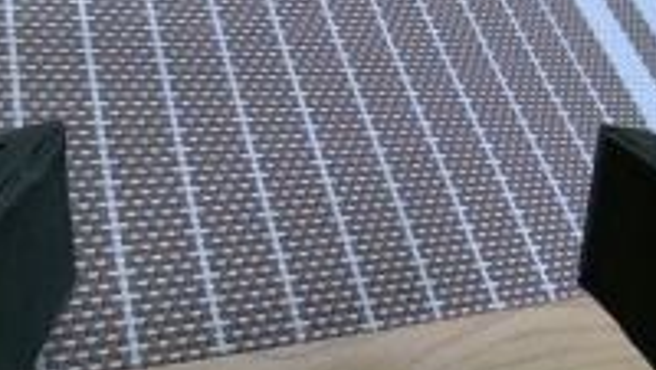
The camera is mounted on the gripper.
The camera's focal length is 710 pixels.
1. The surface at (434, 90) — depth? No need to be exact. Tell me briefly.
Maybe 150 mm.
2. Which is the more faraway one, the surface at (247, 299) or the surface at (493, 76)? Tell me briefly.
The surface at (493, 76) is farther.
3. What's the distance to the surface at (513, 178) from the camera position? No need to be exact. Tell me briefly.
Around 146 mm.
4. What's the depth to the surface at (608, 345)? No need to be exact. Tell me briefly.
Approximately 135 mm.
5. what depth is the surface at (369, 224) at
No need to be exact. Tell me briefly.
I'd say 127 mm.
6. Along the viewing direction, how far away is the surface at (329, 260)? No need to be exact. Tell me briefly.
About 120 mm.
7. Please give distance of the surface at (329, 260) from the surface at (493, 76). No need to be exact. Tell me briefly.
They're about 65 mm apart.
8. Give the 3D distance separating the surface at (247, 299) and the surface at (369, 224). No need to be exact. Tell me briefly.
Somewhere around 27 mm.
